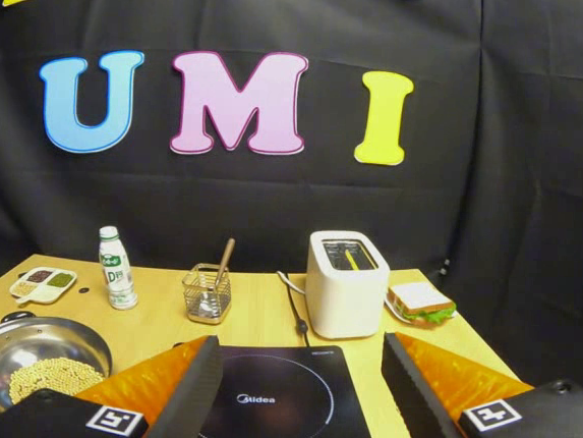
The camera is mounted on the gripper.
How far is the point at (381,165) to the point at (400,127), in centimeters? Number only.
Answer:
15.5
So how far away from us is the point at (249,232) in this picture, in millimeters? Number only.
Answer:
994
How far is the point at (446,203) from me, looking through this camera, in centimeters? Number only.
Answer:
109.9
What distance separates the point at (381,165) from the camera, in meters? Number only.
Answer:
1.002
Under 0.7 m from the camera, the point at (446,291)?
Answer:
no
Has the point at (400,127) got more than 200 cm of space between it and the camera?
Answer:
no
